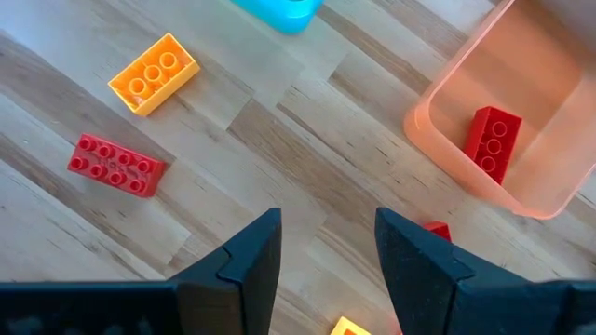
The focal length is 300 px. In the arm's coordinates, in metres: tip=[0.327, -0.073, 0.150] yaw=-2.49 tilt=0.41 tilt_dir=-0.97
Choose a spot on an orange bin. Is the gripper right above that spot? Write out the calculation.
Orange bin: at (531, 79)
Going straight down, the gripper lands at: (312, 198)
Error right in the picture ≈ 0.211 m
Error up in the picture ≈ 0.115 m
Picture right, in the arm's axes = (cos(yaw), sin(yaw)) = (cos(-2.49), sin(-2.49)) = (-0.795, -0.606)
Picture up, in the arm's axes = (-sin(yaw), cos(yaw)) = (0.606, -0.795)
Move = error right · picture right + error up · picture up = 0.211 · (-0.795, -0.606) + 0.115 · (0.606, -0.795) = (-0.098, -0.219) m
New position = tip + move = (0.327, -0.073) + (-0.098, -0.219) = (0.229, -0.292) m
Distance to move = √((-0.098)² + (-0.219)²) = 0.240 m
Lined up (within 0.02 m)? 0.240 ≥ 0.02, so no
